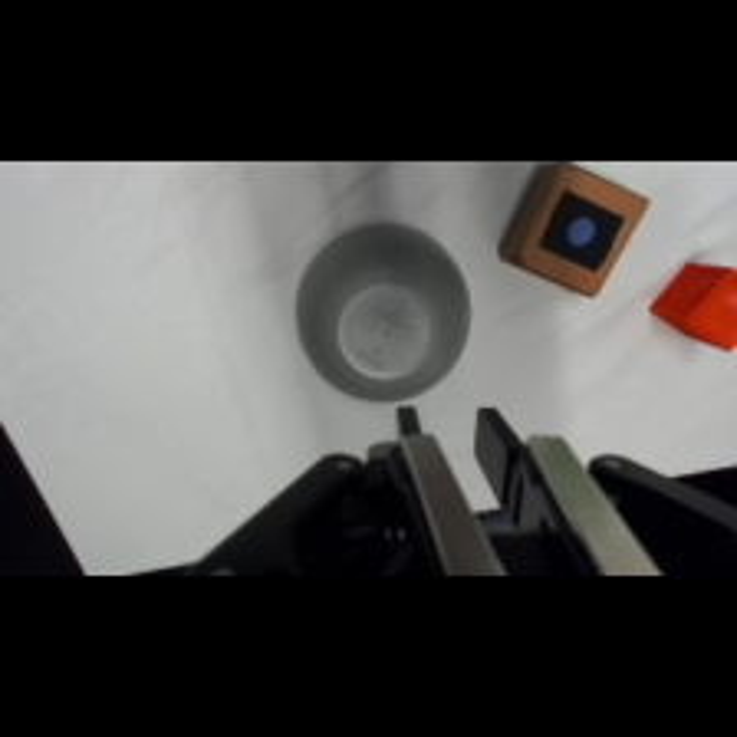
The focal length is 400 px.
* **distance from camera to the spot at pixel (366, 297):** 33.3 cm.
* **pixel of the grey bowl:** (383, 310)
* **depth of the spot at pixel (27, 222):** 37.0 cm.
